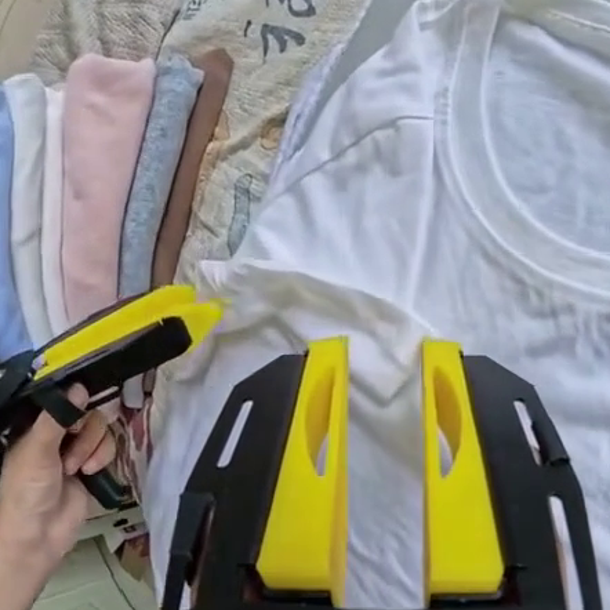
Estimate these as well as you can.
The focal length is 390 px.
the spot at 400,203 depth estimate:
0.206 m
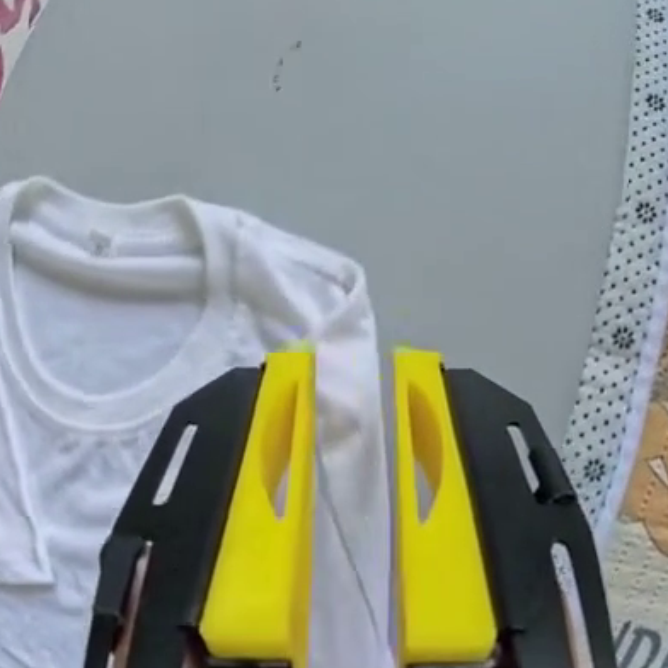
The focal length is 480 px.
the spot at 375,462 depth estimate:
0.237 m
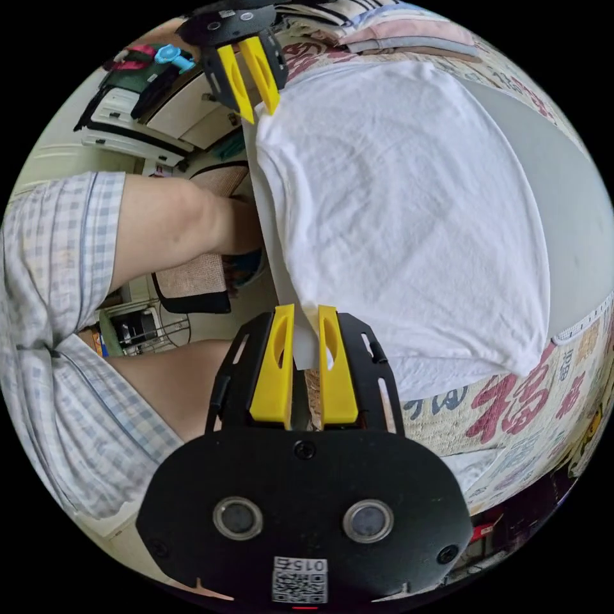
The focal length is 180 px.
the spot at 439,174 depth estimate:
0.146 m
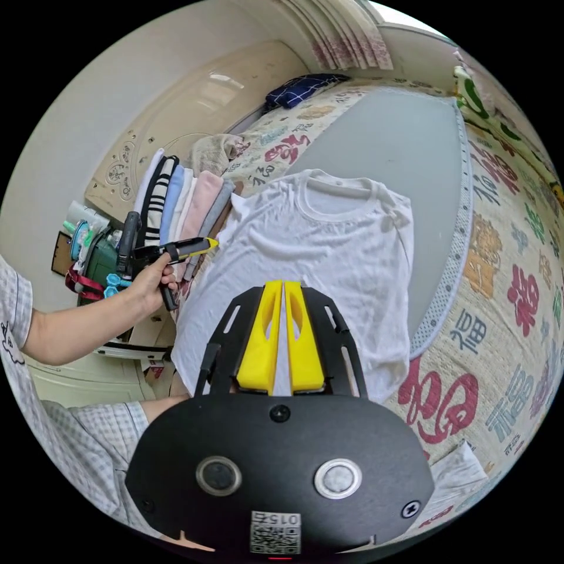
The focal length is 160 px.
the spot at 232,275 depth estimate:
0.457 m
